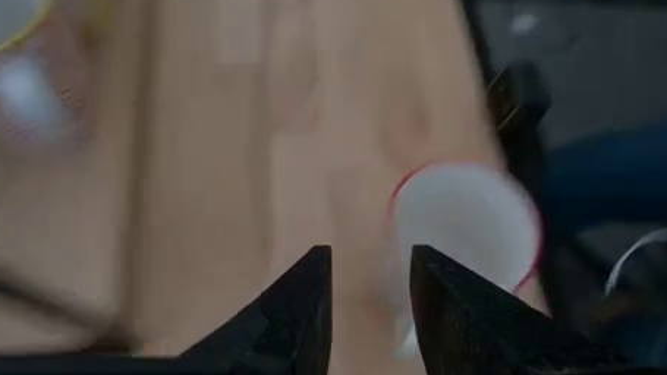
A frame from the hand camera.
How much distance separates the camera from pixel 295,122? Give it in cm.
The camera is 40.7 centimeters from pixel 295,122.
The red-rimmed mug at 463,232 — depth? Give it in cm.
The red-rimmed mug at 463,232 sits about 27.9 centimeters away.
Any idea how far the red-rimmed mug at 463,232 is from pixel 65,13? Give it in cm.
Best guess: 25.9 centimeters.
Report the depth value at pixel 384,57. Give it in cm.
About 45.0 centimeters from the camera.
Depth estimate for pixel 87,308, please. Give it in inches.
11.0 inches, roughly.
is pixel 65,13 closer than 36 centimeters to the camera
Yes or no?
Yes.
